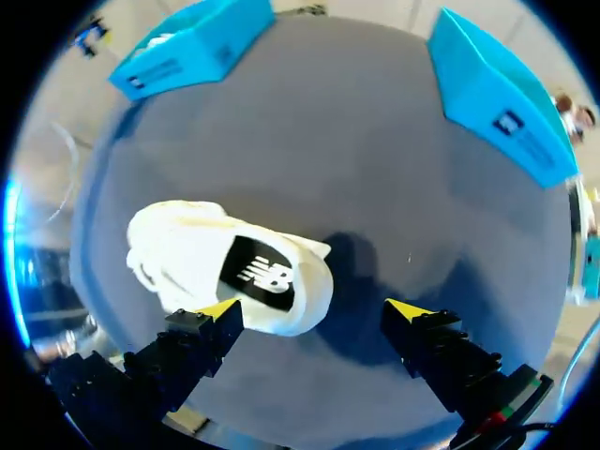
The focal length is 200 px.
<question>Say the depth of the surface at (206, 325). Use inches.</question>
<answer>2.8 inches</answer>
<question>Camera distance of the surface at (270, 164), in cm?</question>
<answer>24.3 centimeters</answer>
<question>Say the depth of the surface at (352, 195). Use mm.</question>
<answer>233 millimeters</answer>
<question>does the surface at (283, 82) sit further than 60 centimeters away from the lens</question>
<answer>No</answer>
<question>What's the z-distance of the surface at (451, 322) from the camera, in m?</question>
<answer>0.065 meters</answer>
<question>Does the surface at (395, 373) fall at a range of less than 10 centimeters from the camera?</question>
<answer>No</answer>
